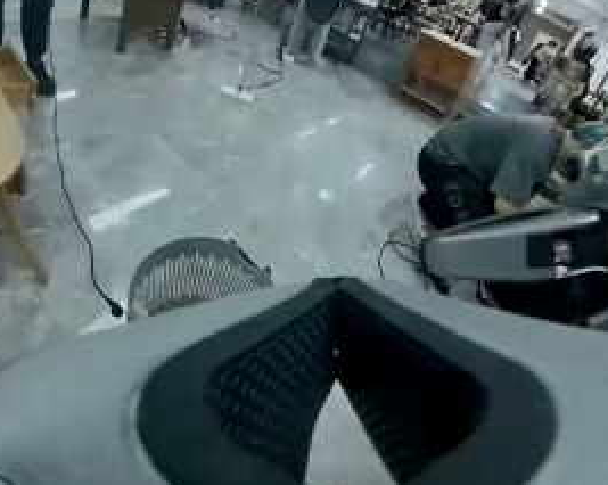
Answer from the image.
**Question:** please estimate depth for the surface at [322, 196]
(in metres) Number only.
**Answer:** 1.73

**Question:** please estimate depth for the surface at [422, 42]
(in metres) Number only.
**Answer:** 2.66

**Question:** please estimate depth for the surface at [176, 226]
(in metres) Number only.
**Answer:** 1.32

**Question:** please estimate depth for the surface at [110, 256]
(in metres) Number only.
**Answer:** 1.14

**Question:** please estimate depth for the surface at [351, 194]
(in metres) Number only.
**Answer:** 1.81

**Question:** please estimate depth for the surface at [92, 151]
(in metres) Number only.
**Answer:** 1.40

